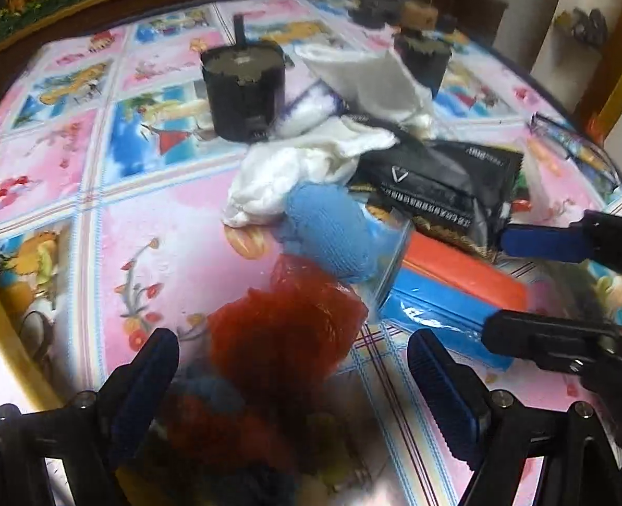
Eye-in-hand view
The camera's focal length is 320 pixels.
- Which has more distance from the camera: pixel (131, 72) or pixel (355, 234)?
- Pixel (131, 72).
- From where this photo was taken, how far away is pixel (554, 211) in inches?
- 8.8 inches.
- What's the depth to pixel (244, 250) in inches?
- 7.1 inches.
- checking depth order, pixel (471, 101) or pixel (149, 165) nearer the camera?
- Pixel (149, 165).
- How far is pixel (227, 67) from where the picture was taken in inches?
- 7.3 inches.
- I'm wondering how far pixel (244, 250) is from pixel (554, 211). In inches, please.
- 10.3 inches.
